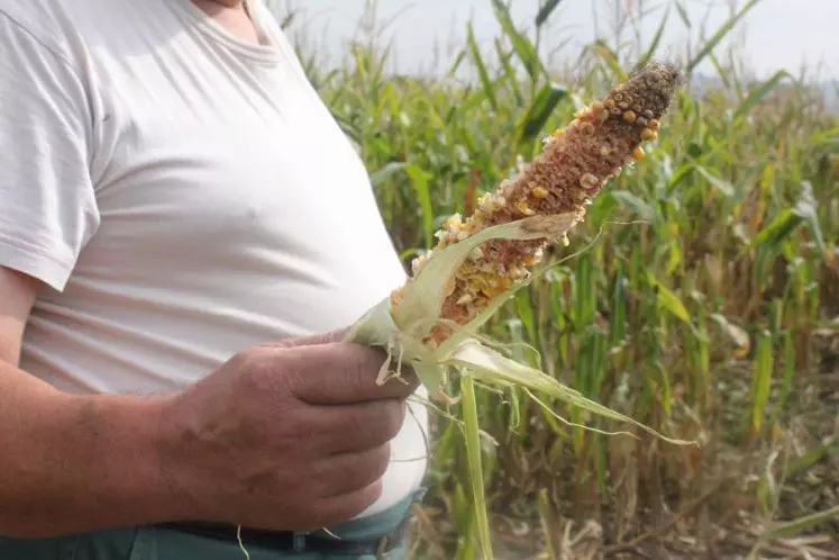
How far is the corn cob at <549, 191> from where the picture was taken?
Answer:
Roughly 68.9 centimeters.
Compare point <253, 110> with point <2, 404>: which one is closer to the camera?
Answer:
Point <2, 404>.
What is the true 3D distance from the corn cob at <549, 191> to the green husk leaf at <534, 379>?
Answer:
Roughly 11.6 centimeters.
